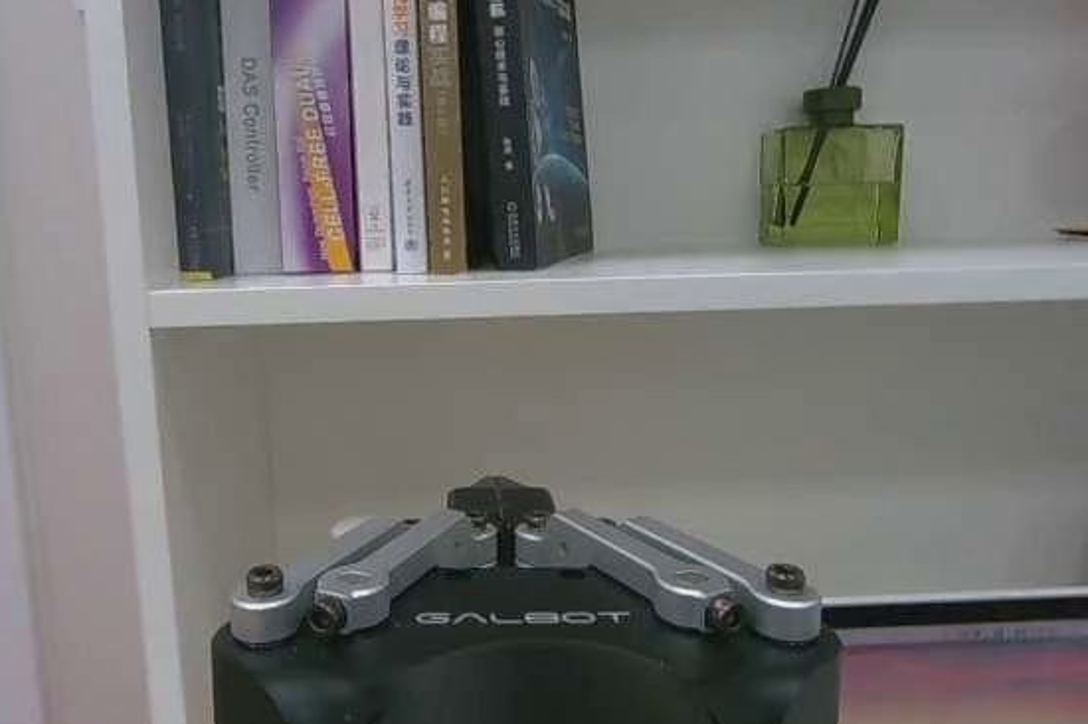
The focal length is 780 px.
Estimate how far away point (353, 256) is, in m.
0.45
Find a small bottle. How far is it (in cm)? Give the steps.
Location: (835, 200)
Edges: (762, 167), (901, 167)
Size in the image = 901 − 762 = 139 px
Actual size ≈ 10.0 cm
Depth = focal length × actual size ÷ size in the image = 780 × 10.0 ÷ 139 = 56.1 cm
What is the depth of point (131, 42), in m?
0.37
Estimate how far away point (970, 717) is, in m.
0.34
